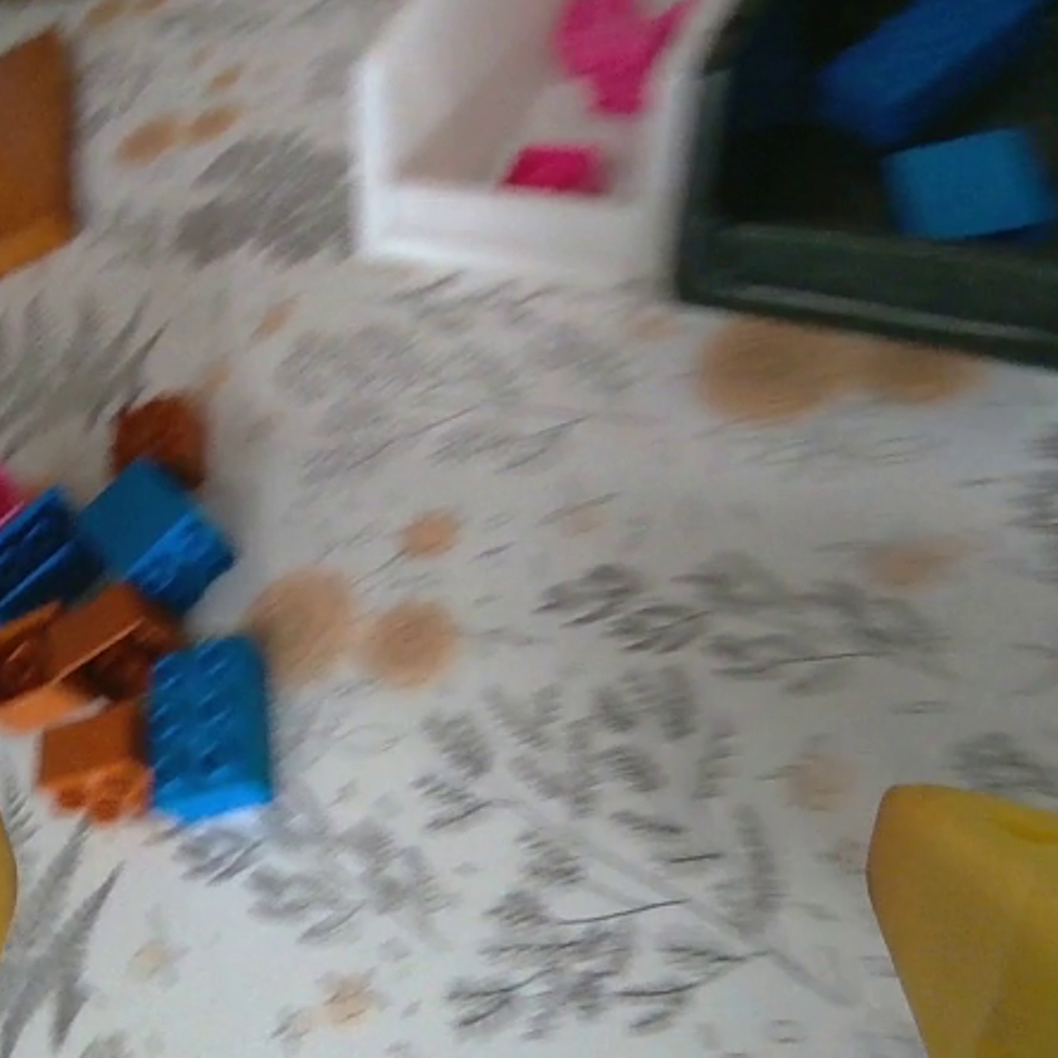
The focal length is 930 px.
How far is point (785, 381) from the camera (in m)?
0.288
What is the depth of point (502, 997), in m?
0.225
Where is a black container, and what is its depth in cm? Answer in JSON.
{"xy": [790, 236], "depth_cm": 25.9}
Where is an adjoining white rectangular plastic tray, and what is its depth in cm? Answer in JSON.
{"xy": [462, 84], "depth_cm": 35.7}
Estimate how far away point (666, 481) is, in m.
0.284
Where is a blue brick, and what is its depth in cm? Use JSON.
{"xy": [210, 695], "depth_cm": 27.3}
